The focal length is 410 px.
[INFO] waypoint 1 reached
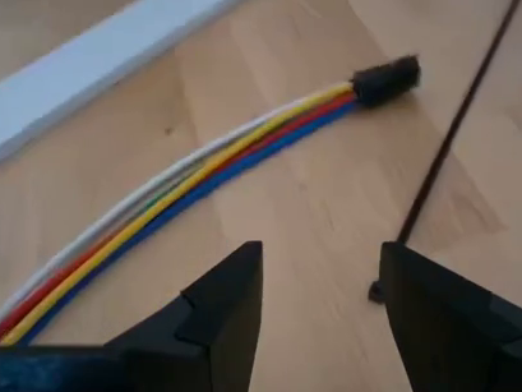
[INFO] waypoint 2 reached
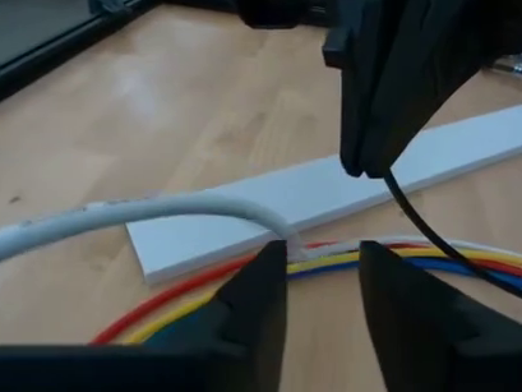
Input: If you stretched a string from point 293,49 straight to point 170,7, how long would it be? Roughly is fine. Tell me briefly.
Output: Just about 20 cm.
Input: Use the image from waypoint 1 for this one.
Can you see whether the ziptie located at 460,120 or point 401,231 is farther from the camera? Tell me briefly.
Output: The farther one is the ziptie located at 460,120.
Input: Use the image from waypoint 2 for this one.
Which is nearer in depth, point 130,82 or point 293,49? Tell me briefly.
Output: The nearer one is point 130,82.
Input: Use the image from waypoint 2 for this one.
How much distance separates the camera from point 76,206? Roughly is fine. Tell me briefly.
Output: About 26 cm.
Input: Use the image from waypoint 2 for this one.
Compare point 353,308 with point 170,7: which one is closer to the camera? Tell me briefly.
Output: Point 353,308 is closer.
